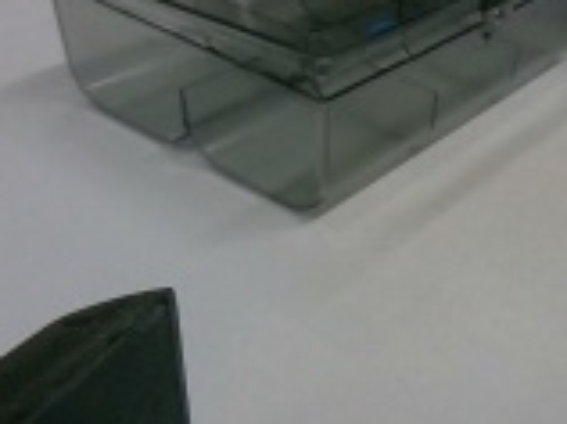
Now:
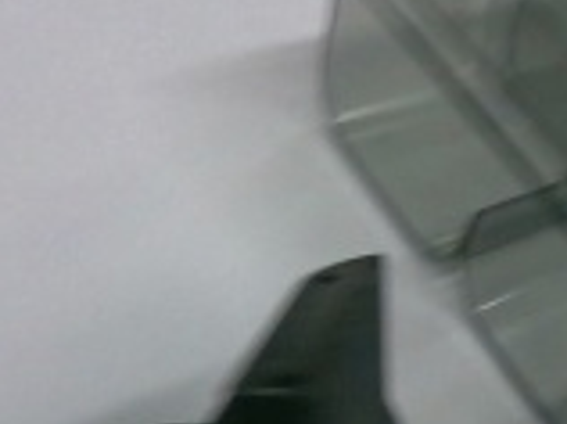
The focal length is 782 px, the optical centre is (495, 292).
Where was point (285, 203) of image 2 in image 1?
out of view
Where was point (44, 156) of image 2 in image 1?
out of view
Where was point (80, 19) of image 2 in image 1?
out of view
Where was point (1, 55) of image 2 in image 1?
out of view
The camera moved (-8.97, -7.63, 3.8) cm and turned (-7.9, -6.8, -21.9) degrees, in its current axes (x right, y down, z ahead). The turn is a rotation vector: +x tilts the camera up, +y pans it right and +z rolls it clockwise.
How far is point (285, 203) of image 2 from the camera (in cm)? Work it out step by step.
Same point in image 1: out of view, so can't triangulate
Depth by eye ≈ 17.9 cm
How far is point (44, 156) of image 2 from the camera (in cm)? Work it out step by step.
Same point in image 1: out of view, so can't triangulate
Depth by eye ≈ 16.6 cm
